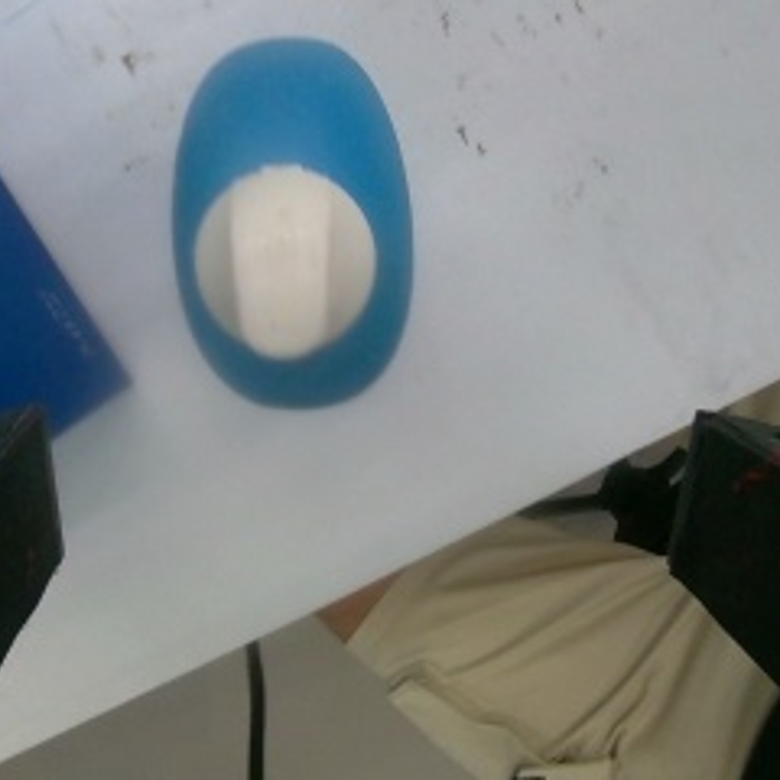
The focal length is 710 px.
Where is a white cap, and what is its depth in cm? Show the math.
Location: (284, 238)
Opposite edges: (221, 197), (350, 326)
Apparent span = sqrt((350 - 221)**2 + (326 - 197)**2) = 182 px
Physical span ~ 3.3 cm
Depth = focal length * physical span / apparent span = 710 * 3.3 / 182 = 12.9 cm
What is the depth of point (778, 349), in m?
0.315
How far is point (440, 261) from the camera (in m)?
0.310
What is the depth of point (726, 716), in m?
0.446
